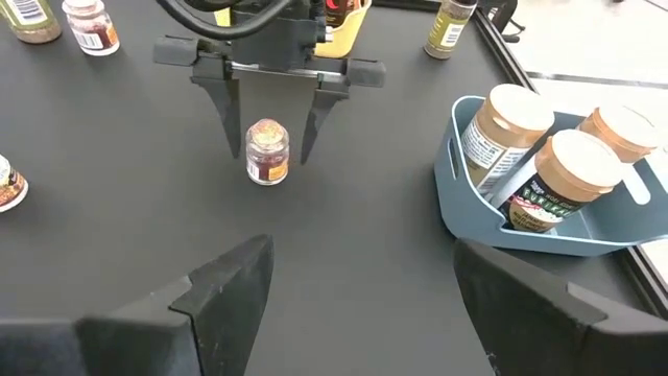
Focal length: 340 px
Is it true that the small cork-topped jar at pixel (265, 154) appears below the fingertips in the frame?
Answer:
no
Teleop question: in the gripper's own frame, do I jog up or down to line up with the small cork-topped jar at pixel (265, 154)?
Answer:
down
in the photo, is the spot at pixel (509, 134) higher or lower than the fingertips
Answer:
higher
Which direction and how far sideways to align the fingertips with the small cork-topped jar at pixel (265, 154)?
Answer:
left by 7.4 cm
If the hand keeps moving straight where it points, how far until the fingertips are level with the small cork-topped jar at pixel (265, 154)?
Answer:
19.9 cm
